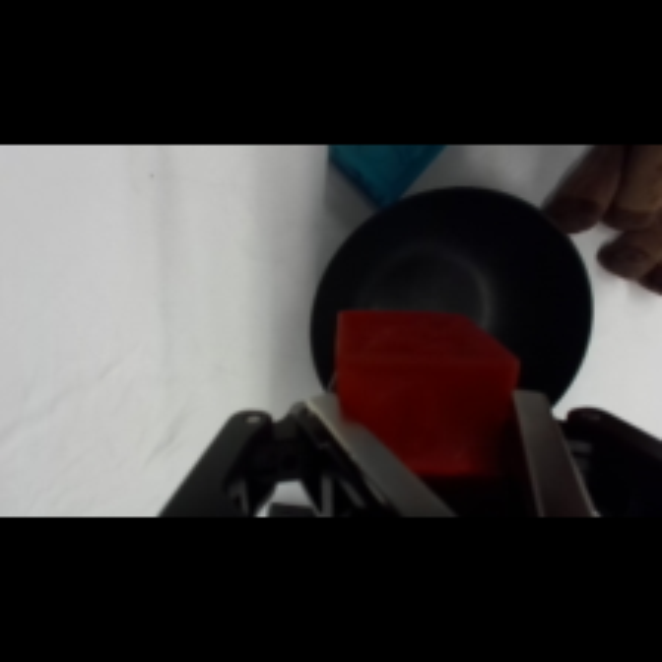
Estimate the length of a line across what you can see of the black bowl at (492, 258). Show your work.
True size ~ 16.7 cm
Edges: (323, 282), (588, 300)
Apparent size = sqrt((588 - 323)**2 + (300 - 282)**2) = 266 px
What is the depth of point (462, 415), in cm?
10.4
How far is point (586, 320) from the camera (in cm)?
22.6
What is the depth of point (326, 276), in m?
0.223
